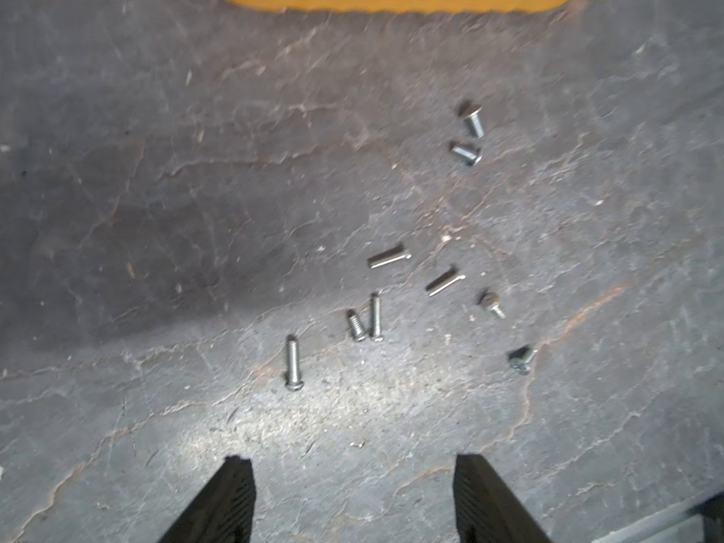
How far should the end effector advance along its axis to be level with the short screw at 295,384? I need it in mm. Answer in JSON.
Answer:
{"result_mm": 76}
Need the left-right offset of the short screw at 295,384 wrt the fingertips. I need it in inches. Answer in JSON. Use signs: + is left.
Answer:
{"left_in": 1.0}
